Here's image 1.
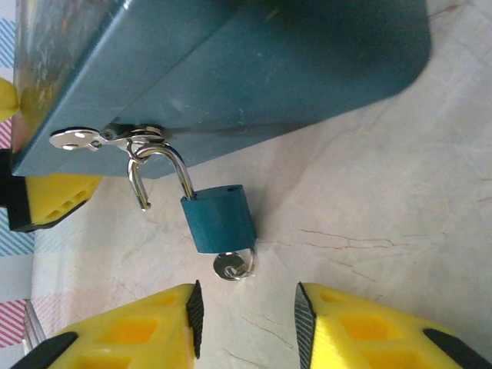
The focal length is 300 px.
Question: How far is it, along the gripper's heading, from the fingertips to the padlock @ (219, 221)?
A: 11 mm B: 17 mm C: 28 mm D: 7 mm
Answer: C

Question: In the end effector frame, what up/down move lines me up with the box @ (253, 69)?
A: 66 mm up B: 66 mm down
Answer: A

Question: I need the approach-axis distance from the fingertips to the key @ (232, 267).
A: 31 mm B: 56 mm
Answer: A

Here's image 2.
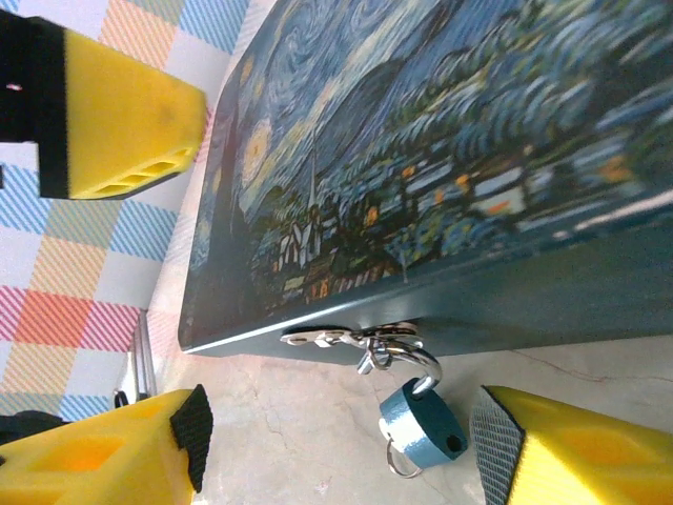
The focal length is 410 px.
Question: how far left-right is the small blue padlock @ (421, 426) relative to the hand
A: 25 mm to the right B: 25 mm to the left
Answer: A

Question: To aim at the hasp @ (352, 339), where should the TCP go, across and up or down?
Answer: 3 mm to the right, 13 mm up.

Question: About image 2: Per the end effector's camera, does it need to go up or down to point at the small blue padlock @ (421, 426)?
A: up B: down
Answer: B

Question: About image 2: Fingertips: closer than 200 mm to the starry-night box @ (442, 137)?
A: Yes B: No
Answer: A

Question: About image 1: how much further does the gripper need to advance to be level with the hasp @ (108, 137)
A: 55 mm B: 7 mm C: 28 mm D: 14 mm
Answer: C

